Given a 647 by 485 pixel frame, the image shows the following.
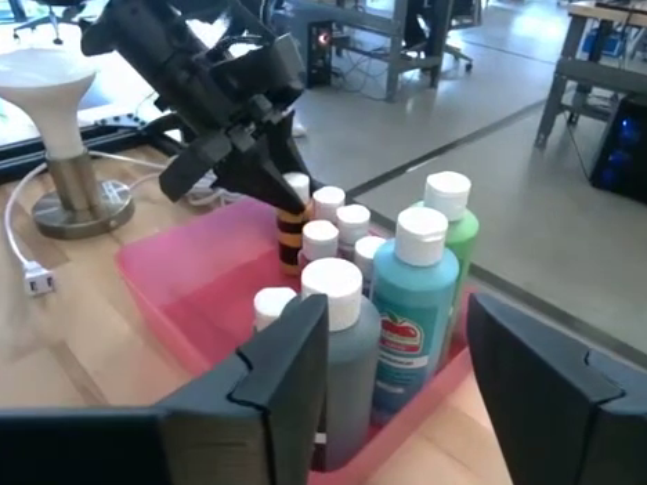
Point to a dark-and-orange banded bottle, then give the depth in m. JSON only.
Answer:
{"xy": [291, 232], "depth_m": 0.424}

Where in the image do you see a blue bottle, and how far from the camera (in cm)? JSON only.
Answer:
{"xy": [412, 319], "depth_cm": 25.1}

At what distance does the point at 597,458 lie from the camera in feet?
0.190

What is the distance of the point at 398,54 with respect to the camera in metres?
3.195

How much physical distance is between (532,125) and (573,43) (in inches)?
27.89

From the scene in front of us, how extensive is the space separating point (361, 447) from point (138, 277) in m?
0.228

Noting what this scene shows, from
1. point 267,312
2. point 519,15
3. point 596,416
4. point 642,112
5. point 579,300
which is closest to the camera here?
point 596,416

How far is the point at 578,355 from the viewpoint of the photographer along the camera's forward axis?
70mm

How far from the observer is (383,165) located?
99.28 inches

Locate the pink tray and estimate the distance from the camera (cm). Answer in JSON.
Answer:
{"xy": [181, 293], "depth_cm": 42.0}

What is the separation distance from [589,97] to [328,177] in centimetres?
183.2

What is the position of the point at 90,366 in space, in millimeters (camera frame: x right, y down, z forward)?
(-178, 96, 364)

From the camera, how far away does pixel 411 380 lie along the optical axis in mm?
280

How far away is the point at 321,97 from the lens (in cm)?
339.8

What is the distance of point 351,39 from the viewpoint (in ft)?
11.956

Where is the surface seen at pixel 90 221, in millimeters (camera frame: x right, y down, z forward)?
(-243, -22, 495)

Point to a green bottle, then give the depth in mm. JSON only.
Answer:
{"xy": [458, 221], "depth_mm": 277}

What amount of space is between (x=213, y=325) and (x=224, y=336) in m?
0.017

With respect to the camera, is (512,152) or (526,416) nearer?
(526,416)

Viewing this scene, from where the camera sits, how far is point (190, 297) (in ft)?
1.385

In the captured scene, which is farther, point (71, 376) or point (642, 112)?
point (642, 112)
